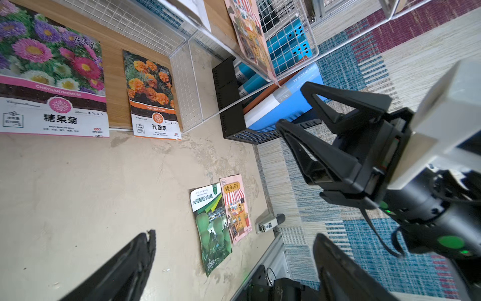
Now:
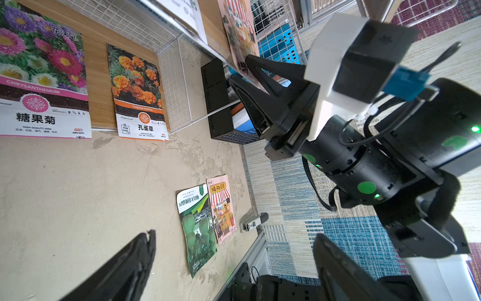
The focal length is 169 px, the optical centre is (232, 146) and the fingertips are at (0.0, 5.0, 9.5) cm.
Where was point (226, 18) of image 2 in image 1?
[231, 9]
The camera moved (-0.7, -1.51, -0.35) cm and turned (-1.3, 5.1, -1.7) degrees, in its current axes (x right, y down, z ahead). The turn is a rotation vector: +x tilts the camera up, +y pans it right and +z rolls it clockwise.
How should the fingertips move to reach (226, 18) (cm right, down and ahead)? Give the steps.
Match in image 1: (231, 9)
Lens distortion: small
Without the rotation = (231, 9) rotated by (1.3, -5.1, 1.7) degrees = (220, 2)
Disparity in y = 2 − 18 = -16 px
Pixels from centre = 2 − 146 = -144 px
Depth = (focal length × move down − pixels from centre × move ahead) ÷ disparity = (169 × (-1.51) − (-144) × (-0.35)) ÷ (-16) = (-255.19 − 50.4) ÷ (-16) = -305.59 ÷ (-16) = 19.1 cm
Right of the camera ≈ -0.7 cm
Down from the camera ≈ -13.5 cm
From the fingertips = (right, down, depth) − fingertips = (-0.7, -13.5, 19.1) − (0.0, 5.0, 9.5) = (-0.7, -18.5, 9.6) cm
Would the fingertips close on that exact spot? no
